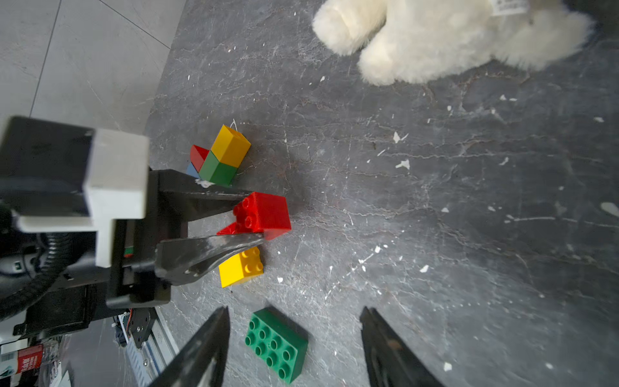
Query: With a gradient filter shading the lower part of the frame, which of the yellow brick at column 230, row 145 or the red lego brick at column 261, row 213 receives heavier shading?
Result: the red lego brick
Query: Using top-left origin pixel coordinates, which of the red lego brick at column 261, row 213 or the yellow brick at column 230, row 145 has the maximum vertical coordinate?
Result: the red lego brick
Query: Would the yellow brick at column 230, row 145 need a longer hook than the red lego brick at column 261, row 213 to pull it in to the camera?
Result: yes
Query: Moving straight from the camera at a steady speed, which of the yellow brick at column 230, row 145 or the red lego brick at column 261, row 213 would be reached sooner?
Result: the red lego brick
